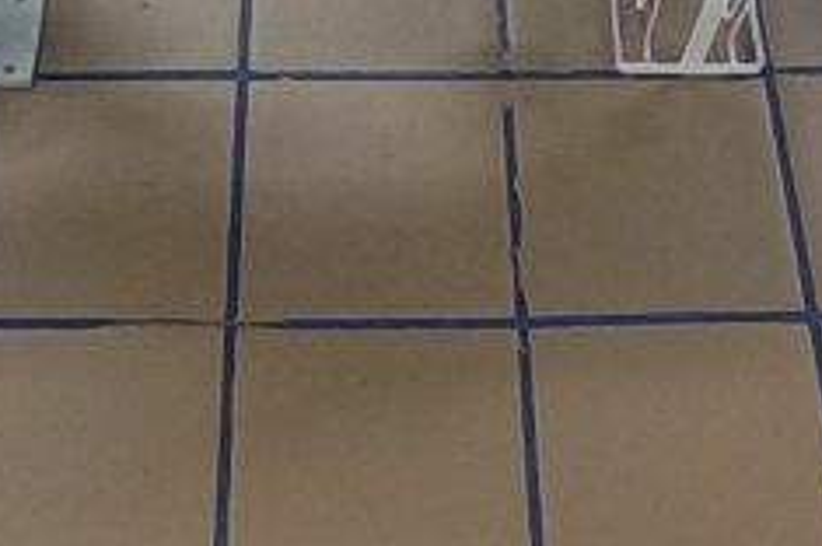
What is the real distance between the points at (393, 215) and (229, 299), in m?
0.158
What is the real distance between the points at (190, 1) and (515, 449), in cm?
51.4
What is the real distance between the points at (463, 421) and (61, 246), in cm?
36.9
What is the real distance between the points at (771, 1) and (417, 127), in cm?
36.0
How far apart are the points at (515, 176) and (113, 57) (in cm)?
38.5
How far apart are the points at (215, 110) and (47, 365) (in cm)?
26.7
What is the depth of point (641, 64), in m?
1.181
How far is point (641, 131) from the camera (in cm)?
114.8
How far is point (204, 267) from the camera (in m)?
1.086
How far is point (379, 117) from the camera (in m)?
1.157
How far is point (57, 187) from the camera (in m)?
1.127
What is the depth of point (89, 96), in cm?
117.2
